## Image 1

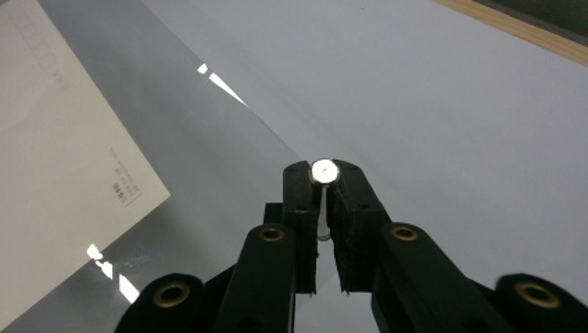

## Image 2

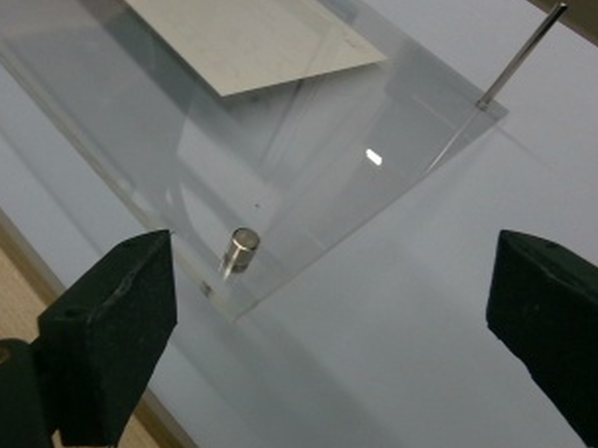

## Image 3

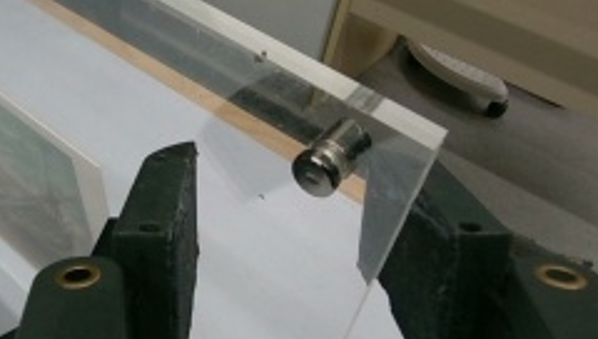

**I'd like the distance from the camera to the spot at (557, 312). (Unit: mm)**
Around 66 millimeters.

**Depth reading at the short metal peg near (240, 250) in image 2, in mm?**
It's about 149 millimeters away.

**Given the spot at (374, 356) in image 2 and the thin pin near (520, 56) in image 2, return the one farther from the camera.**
The thin pin near (520, 56) in image 2 is the farther one.

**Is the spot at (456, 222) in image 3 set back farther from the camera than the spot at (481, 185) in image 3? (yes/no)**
No.

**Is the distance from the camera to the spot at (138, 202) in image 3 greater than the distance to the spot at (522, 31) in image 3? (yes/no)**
No.

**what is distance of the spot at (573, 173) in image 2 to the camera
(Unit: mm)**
The depth is 264 millimeters.

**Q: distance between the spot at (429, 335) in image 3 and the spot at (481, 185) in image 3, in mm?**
Approximately 1531 millimeters.

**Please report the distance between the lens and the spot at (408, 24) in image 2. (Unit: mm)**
320 millimeters from the camera.

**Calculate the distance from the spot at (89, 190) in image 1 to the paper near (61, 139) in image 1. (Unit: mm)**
Looks like 59 millimeters.

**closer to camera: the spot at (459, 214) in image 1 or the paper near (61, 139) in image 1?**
The spot at (459, 214) in image 1 is the nearer one.

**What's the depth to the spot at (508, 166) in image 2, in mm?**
It's roughly 246 millimeters from the lens.

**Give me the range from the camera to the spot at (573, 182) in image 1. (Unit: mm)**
The depth is 217 millimeters.

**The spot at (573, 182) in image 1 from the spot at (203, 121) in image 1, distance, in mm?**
It's about 284 millimeters.

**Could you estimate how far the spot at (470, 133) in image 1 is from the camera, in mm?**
That's 238 millimeters.

